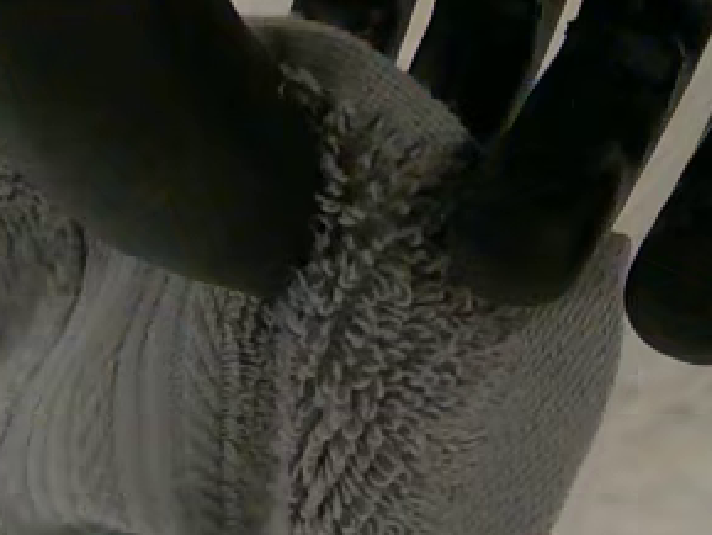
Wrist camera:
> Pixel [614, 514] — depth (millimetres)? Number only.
664
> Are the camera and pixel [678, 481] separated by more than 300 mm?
yes
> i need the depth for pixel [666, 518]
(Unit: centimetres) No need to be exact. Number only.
64
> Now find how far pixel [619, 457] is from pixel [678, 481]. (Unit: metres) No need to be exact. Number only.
0.04
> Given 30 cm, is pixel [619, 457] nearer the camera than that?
no
